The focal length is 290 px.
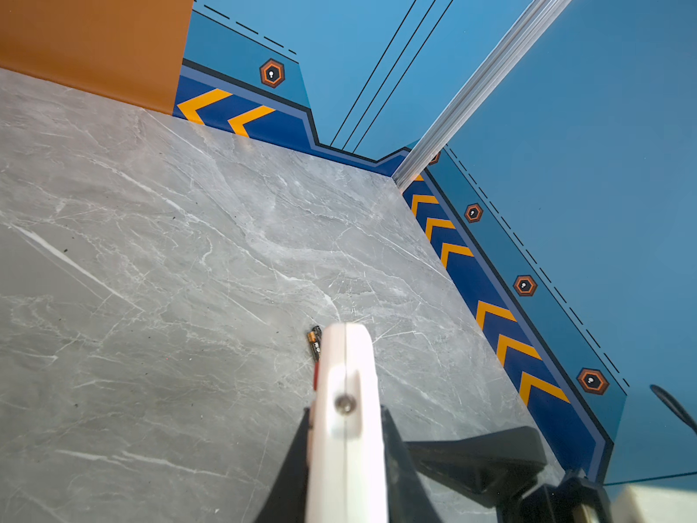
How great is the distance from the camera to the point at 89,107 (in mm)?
387

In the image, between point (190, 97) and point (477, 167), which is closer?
point (190, 97)

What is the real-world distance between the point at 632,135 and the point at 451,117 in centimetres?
35.5

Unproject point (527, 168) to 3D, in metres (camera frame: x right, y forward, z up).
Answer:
(0.390, 0.637, 0.189)

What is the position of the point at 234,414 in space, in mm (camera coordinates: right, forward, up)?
(-112, 289, -140)

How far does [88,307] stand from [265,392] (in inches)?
7.18

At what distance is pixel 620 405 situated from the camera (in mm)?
533

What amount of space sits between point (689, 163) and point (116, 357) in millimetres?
804

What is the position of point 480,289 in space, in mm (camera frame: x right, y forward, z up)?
(322, 718, -63)

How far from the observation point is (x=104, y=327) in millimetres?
268

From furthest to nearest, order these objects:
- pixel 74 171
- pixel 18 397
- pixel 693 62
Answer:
pixel 693 62
pixel 74 171
pixel 18 397

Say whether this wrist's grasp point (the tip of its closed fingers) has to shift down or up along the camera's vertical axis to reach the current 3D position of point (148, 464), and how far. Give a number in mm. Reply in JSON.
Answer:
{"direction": "down", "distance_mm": 103}

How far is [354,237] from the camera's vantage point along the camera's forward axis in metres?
0.569

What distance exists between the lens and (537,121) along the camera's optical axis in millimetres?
620

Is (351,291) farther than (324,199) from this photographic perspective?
No

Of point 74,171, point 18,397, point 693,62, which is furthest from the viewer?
point 693,62

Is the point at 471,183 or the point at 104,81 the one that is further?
the point at 471,183

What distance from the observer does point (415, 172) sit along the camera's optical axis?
0.832 m

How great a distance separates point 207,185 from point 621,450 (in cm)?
82.0

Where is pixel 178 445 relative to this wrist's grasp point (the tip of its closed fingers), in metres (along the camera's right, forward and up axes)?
(-0.145, 0.159, -0.098)

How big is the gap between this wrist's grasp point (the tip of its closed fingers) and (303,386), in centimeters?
27.0

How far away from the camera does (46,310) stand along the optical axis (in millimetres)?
251

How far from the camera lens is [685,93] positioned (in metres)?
0.464

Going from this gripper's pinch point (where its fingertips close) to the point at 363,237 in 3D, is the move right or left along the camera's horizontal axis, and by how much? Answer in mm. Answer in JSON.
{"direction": "right", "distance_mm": 30}

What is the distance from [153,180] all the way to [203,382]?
257 millimetres

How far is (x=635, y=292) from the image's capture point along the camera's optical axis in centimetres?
51.3
